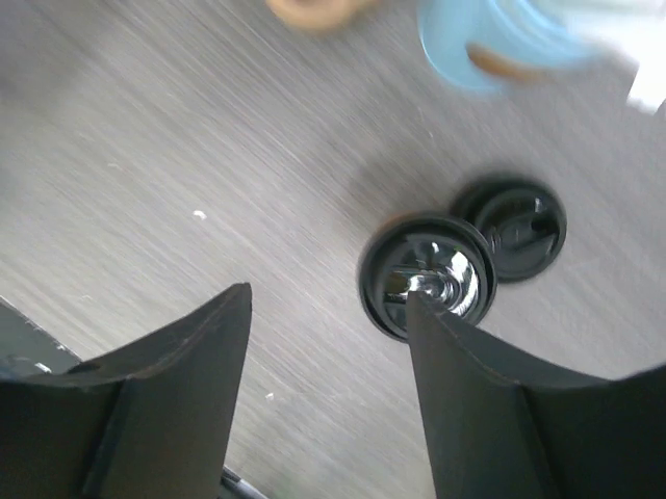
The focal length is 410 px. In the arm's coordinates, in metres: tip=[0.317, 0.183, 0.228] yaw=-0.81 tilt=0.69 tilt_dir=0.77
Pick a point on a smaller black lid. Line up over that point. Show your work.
Smaller black lid: at (516, 213)
Going straight down, the gripper lands at: (332, 226)
Gap right in the image ≈ 0.140 m
Gap up in the image ≈ 0.017 m
Image right, in the arm's axes = (cos(yaw), sin(yaw)) = (cos(-0.81), sin(-0.81)) = (0.689, -0.724)
Image up, in the arm's axes = (-sin(yaw), cos(yaw)) = (0.724, 0.689)
Move = gap right × image right + gap up × image up = 0.140 × (0.689, -0.724) + 0.017 × (0.724, 0.689) = (0.109, -0.090) m
New position = tip + move = (0.317, 0.183) + (0.109, -0.090) = (0.426, 0.093) m
Distance to move = √(0.109² + (-0.090)²) = 0.141 m
Lined up before moving (within 0.02 m)? 0.141 ≥ 0.02, so no
